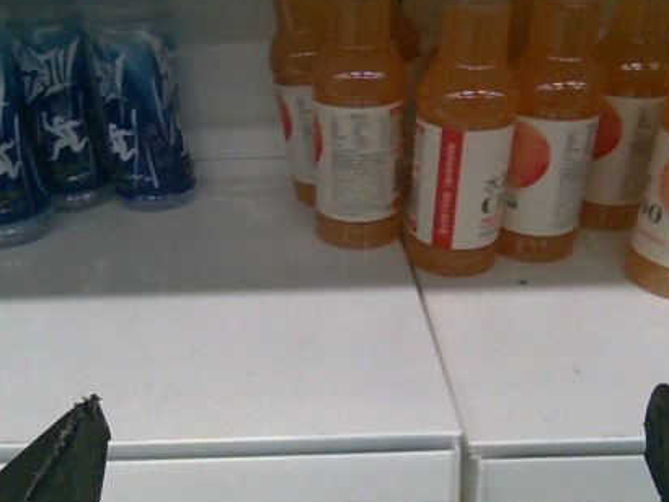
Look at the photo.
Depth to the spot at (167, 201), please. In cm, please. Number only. 54.5
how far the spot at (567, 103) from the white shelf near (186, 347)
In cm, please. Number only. 27.9
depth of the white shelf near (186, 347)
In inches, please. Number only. 14.6
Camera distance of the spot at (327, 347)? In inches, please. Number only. 14.6
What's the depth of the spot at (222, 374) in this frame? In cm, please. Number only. 34.9
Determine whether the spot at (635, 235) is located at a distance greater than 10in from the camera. yes
